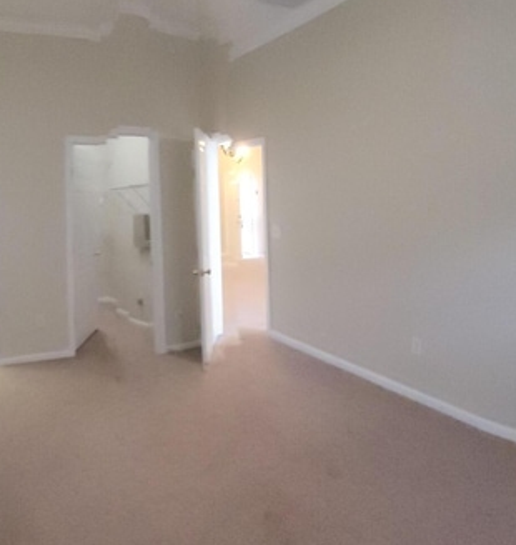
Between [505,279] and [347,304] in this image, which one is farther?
[347,304]

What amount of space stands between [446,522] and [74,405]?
8.08 feet

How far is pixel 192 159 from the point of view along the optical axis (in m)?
5.22

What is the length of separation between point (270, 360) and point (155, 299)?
1255 mm

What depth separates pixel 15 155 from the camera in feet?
15.0

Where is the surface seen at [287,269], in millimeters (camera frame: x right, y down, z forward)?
(230, -10, 5304)

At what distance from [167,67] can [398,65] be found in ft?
7.49

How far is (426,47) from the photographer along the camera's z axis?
3801 millimetres

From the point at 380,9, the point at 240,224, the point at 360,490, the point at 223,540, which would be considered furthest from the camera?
the point at 240,224

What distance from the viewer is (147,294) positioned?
20.7 feet

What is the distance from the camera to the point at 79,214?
17.8ft

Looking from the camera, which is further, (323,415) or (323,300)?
(323,300)

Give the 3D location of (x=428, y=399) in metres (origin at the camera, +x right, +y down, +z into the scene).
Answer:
(1.12, 0.88, 3.91)

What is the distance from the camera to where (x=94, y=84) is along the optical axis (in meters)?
4.91

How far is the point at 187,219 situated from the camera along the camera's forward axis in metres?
5.37

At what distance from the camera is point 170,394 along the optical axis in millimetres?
4014

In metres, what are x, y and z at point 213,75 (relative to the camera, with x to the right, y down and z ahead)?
(-0.49, -1.92, 5.61)

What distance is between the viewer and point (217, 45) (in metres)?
5.58

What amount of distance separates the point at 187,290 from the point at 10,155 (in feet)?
6.72

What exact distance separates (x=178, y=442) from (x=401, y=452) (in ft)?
4.15

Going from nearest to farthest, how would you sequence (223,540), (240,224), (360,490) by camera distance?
(223,540)
(360,490)
(240,224)

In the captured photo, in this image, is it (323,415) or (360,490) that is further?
(323,415)

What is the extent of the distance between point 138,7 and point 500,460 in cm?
443
